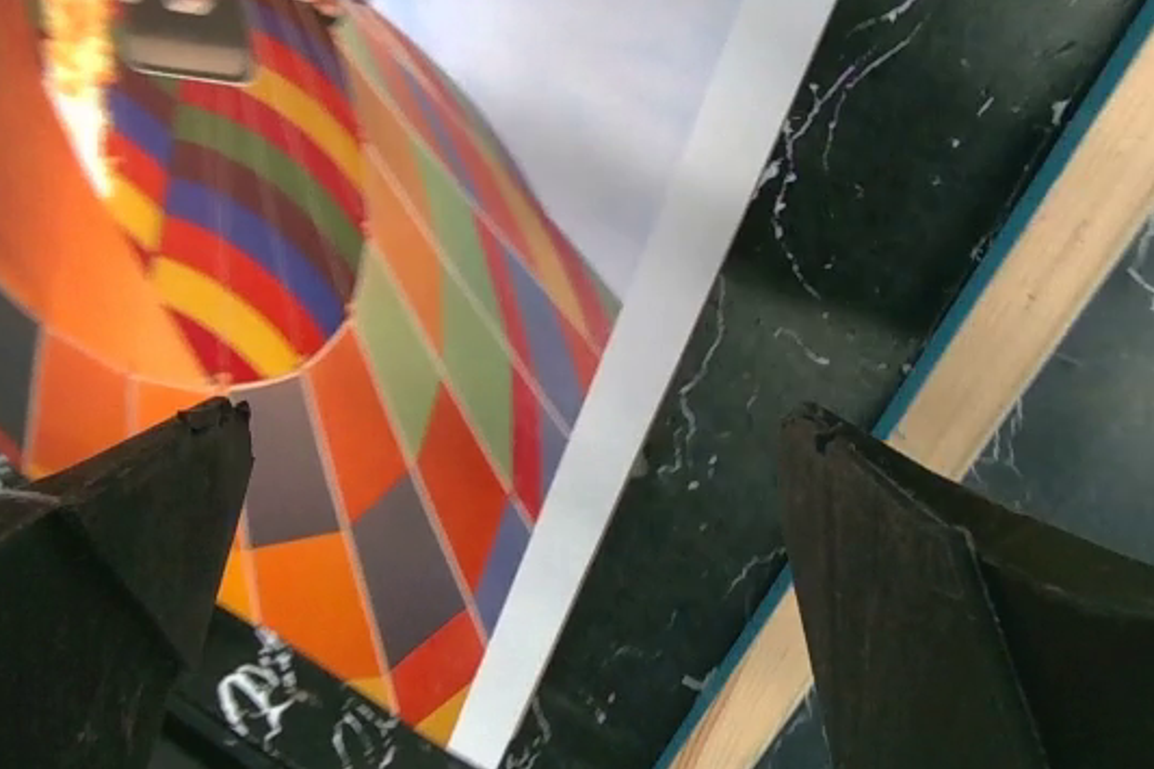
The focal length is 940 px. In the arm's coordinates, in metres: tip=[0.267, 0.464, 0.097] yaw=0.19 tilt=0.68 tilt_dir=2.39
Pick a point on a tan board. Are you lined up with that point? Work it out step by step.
Tan board: pixel (1135, 154)
Where the gripper would land if lowered vertically: (653, 292)
Gap right in the picture ~ 0.088 m
Gap up in the picture ~ 0.038 m
Picture right, in the arm's axes = (cos(yaw), sin(yaw)) = (cos(0.19), sin(0.19)) = (0.982, 0.189)
Picture up, in the arm's axes = (-sin(yaw), cos(yaw)) = (-0.189, 0.982)
Move = gap right * picture right + gap up * picture up = 0.088 * (0.982, 0.189) + 0.038 * (-0.189, 0.982) = (0.079, 0.054) m
Goal = tip + move = (0.267, 0.464) + (0.079, 0.054) = (0.346, 0.518) m
Distance to move = sqrt(0.079**2 + 0.054**2) = 0.096 m
Lined up (within 0.02 m)? 0.096 >= 0.02, so no
